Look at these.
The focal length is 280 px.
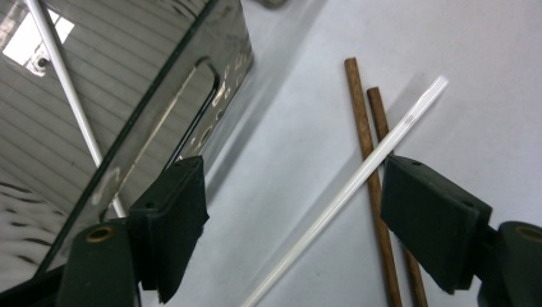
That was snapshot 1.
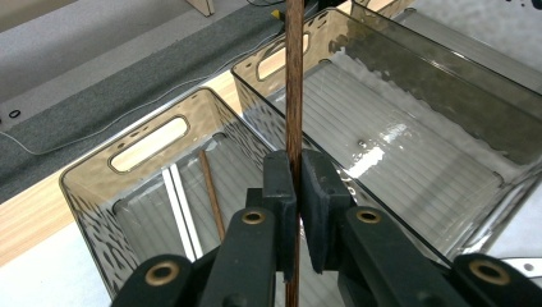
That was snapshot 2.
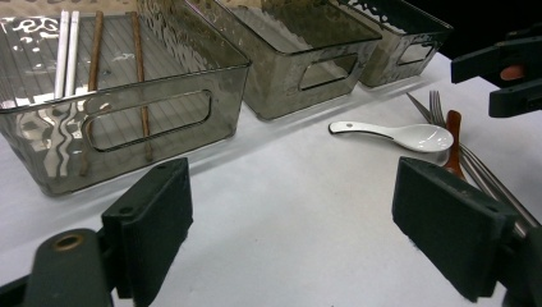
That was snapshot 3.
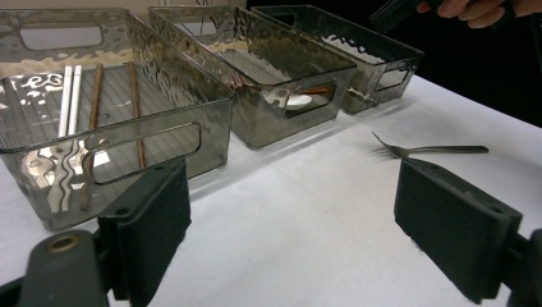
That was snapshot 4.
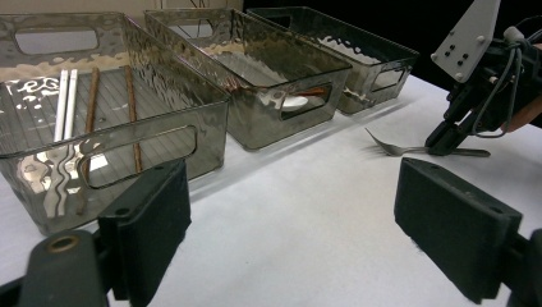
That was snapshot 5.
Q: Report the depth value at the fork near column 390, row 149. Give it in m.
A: about 0.345 metres
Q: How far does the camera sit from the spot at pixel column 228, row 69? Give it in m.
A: about 0.274 metres
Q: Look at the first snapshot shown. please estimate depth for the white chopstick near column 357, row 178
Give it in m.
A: about 0.166 metres
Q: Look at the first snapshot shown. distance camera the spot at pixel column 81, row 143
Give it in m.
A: about 0.181 metres
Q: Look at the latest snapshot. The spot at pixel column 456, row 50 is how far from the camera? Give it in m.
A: about 0.273 metres
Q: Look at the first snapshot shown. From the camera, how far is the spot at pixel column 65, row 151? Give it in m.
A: about 0.181 metres
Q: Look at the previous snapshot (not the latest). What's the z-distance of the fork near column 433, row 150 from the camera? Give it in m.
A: about 0.361 metres
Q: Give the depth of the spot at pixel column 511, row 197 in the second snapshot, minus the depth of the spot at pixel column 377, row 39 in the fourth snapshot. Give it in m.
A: -0.206 metres
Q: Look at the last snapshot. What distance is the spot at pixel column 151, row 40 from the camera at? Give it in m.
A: about 0.318 metres
